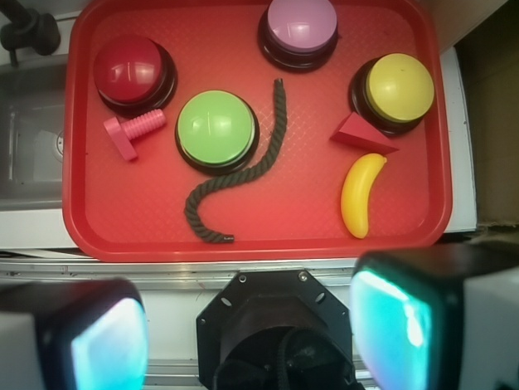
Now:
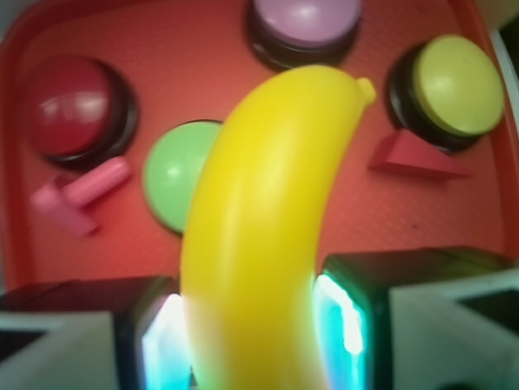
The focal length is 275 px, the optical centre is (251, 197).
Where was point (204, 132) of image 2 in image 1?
[221, 97]
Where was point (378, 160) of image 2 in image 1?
[335, 132]
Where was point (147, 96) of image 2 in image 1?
[183, 72]
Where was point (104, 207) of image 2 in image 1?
[143, 144]
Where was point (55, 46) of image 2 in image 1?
[121, 27]
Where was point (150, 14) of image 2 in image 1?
[192, 15]
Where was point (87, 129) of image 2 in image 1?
[142, 87]
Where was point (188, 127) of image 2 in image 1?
[211, 93]
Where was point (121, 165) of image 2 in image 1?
[162, 114]
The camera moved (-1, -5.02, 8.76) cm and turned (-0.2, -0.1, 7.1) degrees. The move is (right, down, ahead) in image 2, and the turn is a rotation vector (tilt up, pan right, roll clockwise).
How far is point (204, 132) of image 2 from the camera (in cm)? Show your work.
In image 1: (221, 97)
Lens distortion: small
With the camera's turn undone = (221, 97) rotated by (0.2, 0.1, -7.1) degrees = (209, 100)
Disparity in y = 100 − 132 = -32 px
Pixels from centre = 100 − 197 = -97 px
Depth = (focal length × move down − pixels from centre × move ahead) / disparity = (275 × (-5.02) − (-97) × 8.76) / (-32) = (-1380.5 − (-849.72)) / (-32) = -530.78 / (-32) = 16.6 cm
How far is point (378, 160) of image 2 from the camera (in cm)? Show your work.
In image 1: (335, 132)
Lens distortion: small
With the camera's turn undone = (335, 132) rotated by (0.2, 0.1, -7.1) degrees = (327, 121)
Disparity in x = 327 − 378 = -51 px
Pixels from centre = 327 − 251 = 76 px
Depth = (focal length × move right − pixels from centre × move ahead) / disparity = (275 × (-1) − 76 × 8.76) / (-51) = (-275 − 665.76) / (-51) = -940.76 / (-51) = 18.4 cm
